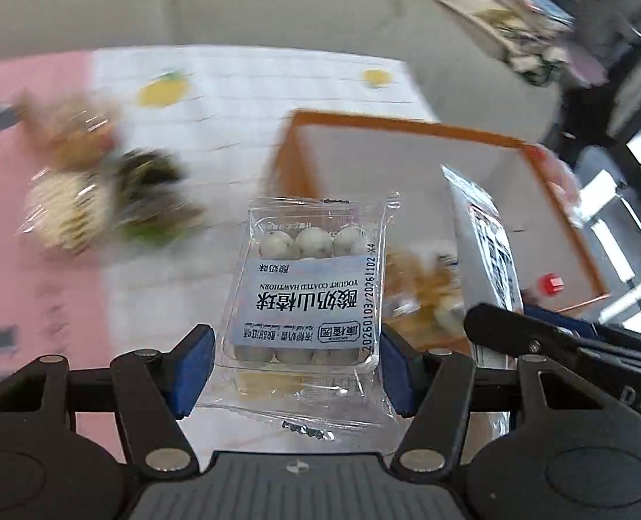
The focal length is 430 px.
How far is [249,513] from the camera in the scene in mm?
51

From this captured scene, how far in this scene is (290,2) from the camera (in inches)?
25.87

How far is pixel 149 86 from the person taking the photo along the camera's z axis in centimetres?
45.2

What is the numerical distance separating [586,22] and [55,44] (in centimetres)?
132.2

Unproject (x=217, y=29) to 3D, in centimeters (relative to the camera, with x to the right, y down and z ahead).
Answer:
(-15.2, -34.4, 56.8)

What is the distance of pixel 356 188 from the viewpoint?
17.72 inches

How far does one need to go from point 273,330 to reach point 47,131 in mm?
326

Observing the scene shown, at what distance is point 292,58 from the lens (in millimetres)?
575

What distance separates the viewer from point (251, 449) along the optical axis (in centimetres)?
29.8

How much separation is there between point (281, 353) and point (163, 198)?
25.7 centimetres

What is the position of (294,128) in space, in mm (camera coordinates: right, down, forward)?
(-20, -105, 335)

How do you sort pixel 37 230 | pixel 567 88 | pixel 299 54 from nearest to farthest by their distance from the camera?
1. pixel 37 230
2. pixel 299 54
3. pixel 567 88

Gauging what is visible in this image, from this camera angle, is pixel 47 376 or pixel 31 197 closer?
pixel 47 376

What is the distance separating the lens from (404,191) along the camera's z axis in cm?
48.0

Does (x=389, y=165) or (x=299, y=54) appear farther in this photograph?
(x=299, y=54)

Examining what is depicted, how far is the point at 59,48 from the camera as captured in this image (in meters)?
0.44

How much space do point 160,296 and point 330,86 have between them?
38.3 centimetres

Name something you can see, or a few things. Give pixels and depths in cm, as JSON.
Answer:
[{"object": "orange box", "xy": [411, 129], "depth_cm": 38.8}]
